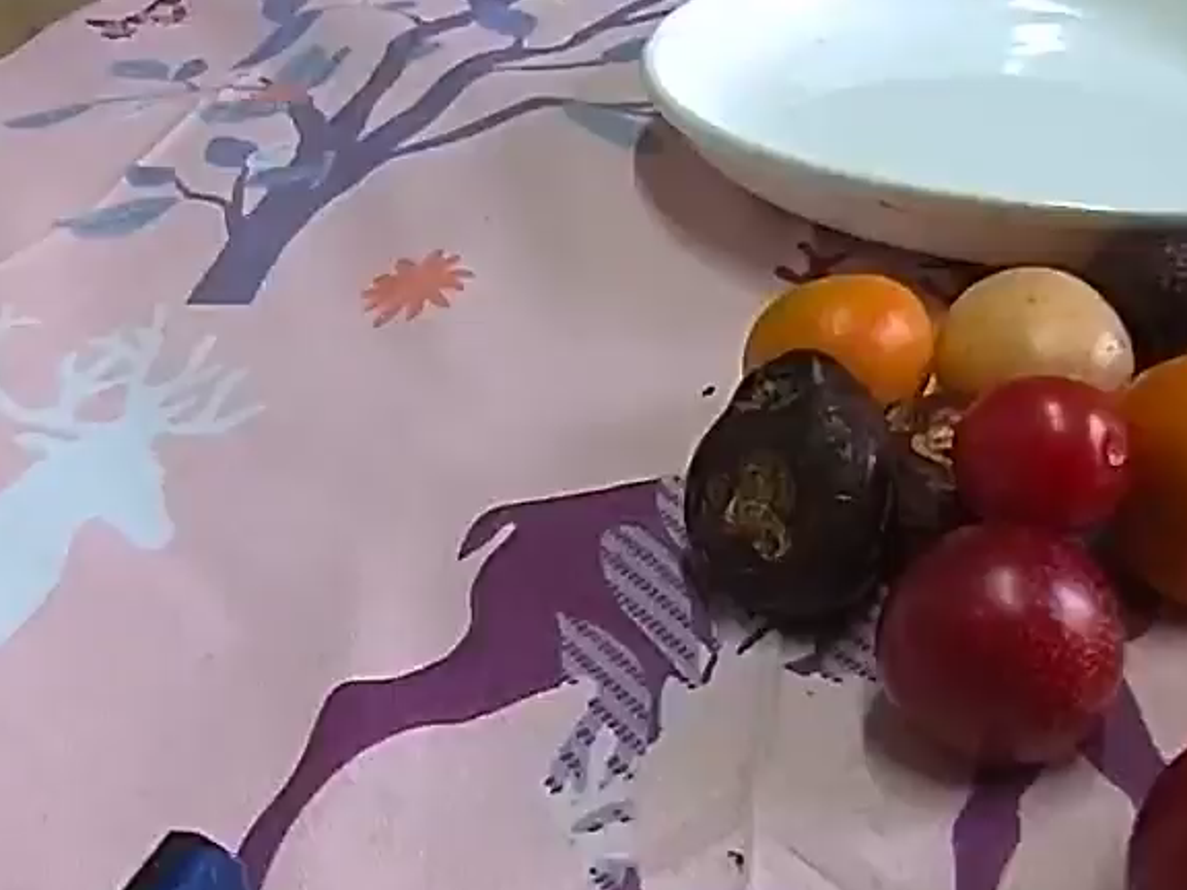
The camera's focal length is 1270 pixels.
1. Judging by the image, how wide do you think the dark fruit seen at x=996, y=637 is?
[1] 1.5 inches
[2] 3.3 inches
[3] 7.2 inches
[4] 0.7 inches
[1] 1.5 inches
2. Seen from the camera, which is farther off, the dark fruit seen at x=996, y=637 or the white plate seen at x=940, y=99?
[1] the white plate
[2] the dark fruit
[1] the white plate
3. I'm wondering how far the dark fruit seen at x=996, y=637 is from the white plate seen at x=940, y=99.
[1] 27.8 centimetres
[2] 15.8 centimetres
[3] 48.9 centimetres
[1] 27.8 centimetres
